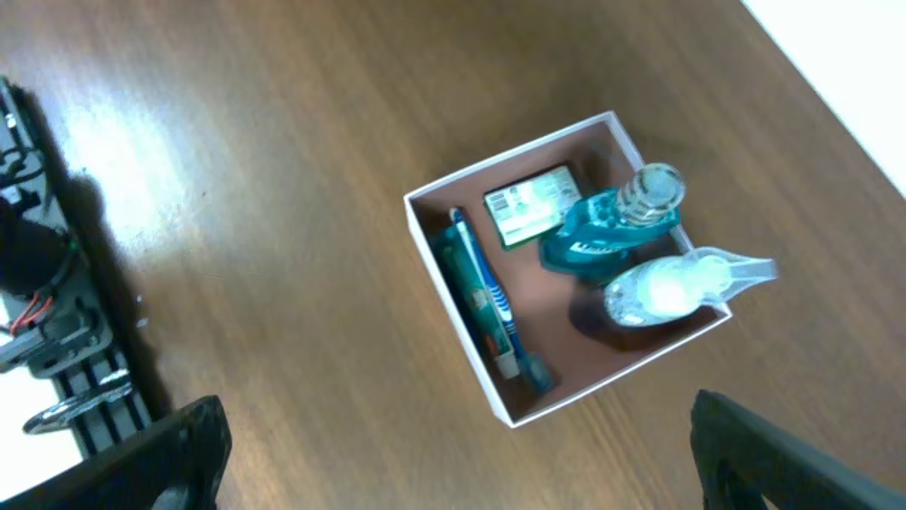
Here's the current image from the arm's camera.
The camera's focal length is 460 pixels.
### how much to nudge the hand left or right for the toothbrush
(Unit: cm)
Close to 7.2 centimetres right.

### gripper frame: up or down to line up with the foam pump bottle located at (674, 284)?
For pointing at the foam pump bottle located at (674, 284), the required vertical shift in the end effector's frame is down.

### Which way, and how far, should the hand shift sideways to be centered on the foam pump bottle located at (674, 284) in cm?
15.0 centimetres right to line up with the foam pump bottle located at (674, 284).

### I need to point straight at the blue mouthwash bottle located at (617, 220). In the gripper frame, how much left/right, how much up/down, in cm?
The sideways and vertical offset from the gripper's axis to the blue mouthwash bottle located at (617, 220) is 11.4 centimetres right and 3.9 centimetres down.

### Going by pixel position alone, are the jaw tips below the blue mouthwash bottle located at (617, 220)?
Yes.

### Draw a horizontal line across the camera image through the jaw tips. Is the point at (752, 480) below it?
Yes.

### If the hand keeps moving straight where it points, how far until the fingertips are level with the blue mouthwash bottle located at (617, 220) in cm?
Around 22.4 centimetres forward.

